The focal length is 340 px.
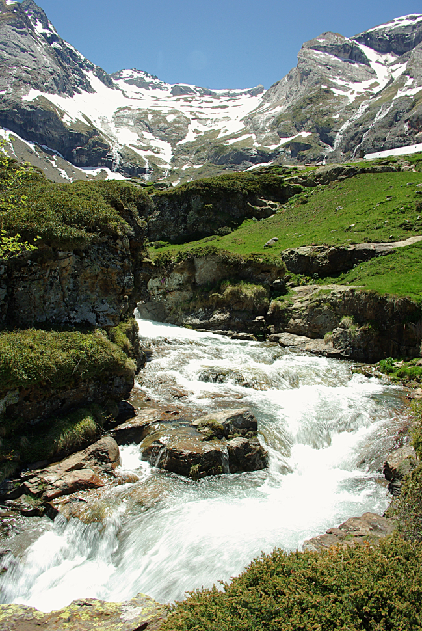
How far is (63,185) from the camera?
1762cm

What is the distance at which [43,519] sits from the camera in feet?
26.6

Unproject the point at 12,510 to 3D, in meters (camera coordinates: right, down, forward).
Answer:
(-4.73, 4.64, 8.09)

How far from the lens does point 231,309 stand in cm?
2845

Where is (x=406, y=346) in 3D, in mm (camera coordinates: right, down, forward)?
(11234, 1779, 19625)

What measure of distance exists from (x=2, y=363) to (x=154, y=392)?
7321 millimetres

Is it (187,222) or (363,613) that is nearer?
(363,613)

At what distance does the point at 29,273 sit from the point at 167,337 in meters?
12.7

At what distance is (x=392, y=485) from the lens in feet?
30.6

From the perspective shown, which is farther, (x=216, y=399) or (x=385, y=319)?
(x=385, y=319)

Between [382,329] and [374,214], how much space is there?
16.1 m

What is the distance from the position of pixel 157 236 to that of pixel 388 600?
44840mm

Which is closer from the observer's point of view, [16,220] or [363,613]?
[363,613]

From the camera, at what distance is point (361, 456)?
11273 millimetres

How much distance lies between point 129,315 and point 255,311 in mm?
12238

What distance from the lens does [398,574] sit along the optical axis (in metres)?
4.43

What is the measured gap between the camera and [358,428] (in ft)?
42.7

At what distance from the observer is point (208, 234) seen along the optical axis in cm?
4491

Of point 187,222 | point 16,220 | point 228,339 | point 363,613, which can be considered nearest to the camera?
point 363,613

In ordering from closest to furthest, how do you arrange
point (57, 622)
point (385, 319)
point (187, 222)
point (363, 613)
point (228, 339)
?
point (363, 613) → point (57, 622) → point (385, 319) → point (228, 339) → point (187, 222)

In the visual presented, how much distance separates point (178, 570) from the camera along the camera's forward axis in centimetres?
686

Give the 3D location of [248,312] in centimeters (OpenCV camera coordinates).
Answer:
(302, -24, 2773)

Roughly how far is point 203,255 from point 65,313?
61.7 feet
